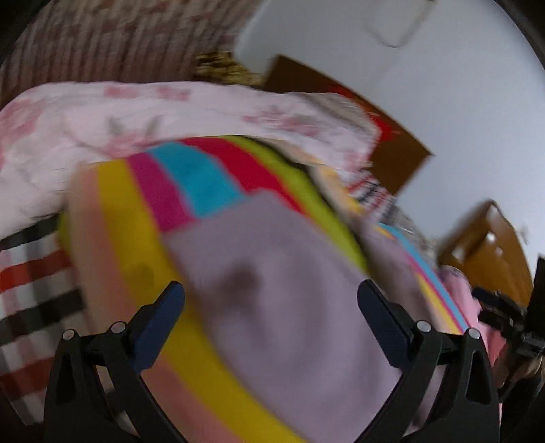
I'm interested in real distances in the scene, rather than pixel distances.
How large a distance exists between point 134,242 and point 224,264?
8.7 centimetres

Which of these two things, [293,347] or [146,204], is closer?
[293,347]

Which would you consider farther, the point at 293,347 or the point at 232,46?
the point at 232,46

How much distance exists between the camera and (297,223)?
0.229m

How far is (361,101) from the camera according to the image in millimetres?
1249

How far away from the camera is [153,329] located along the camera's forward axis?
0.225ft

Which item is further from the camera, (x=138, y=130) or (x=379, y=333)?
(x=138, y=130)

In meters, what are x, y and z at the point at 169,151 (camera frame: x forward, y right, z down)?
(0.271, -0.147, -0.108)

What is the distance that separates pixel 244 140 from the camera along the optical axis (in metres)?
0.346

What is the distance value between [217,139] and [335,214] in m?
0.221

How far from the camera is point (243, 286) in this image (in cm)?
16.3

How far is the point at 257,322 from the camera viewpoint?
0.149 metres

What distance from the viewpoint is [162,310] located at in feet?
0.260

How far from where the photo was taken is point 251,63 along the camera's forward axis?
5.411 ft

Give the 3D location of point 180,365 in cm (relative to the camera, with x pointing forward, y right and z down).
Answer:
(11.7, -6.4, 9.9)

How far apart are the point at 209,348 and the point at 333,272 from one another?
0.452ft

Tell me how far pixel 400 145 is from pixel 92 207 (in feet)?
5.358

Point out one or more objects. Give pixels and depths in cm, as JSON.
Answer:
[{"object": "lilac pants", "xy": [279, 306], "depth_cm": 16.2}, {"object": "brown headboard", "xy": [391, 146], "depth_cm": 126.4}, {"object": "pink floral quilt", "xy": [136, 112], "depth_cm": 34.4}, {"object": "striped sheet", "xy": [204, 180], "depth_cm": 23.8}]
